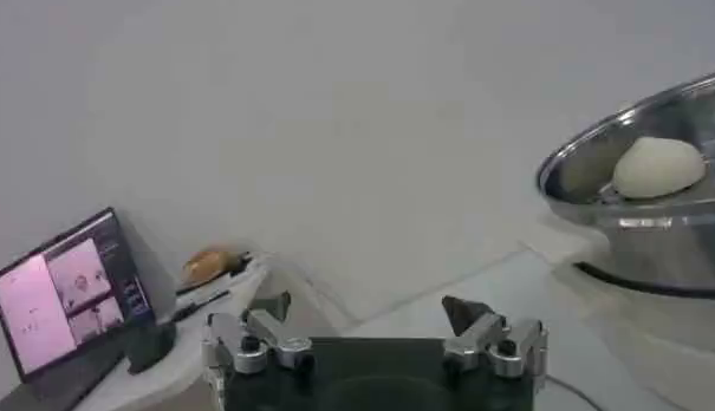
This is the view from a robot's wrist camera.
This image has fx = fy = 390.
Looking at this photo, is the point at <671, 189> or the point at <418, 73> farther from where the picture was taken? the point at <418, 73>
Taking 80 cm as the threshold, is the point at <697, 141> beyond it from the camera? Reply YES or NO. NO
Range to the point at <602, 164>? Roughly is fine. 45 cm
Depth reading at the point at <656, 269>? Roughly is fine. 29 cm
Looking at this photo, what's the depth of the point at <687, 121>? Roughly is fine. 43 cm
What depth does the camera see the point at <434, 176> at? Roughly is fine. 71 cm
